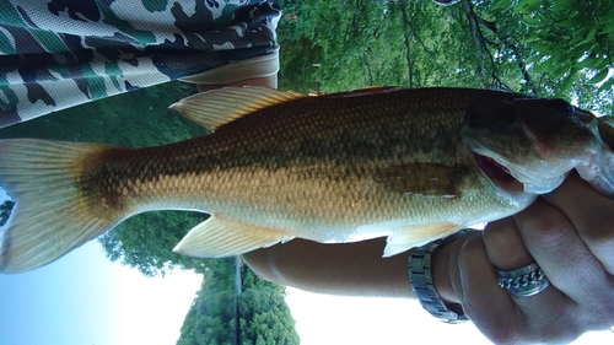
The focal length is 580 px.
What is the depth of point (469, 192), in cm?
40.7
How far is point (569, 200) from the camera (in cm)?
37.4
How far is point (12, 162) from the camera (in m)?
0.414
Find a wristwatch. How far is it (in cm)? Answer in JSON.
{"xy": [426, 281], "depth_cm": 46.8}
